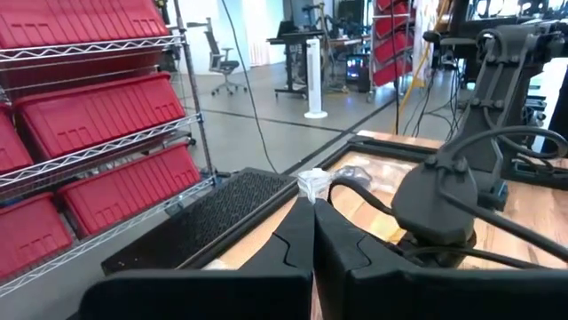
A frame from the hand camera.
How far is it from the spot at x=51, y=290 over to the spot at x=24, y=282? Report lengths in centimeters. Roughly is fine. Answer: approximately 19 cm
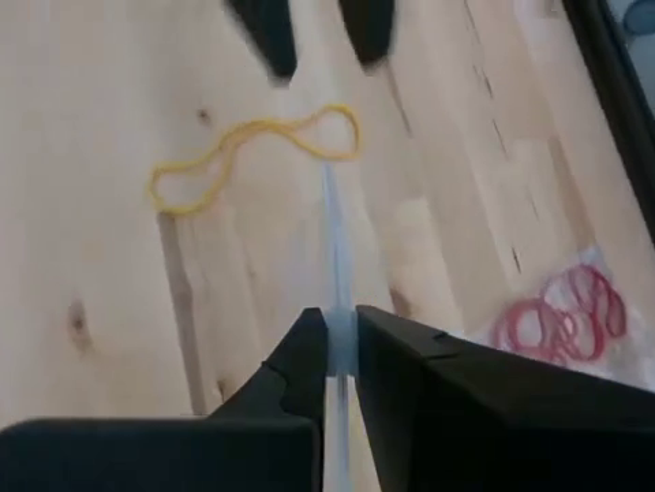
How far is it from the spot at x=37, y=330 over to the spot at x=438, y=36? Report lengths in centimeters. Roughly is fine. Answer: approximately 34 cm
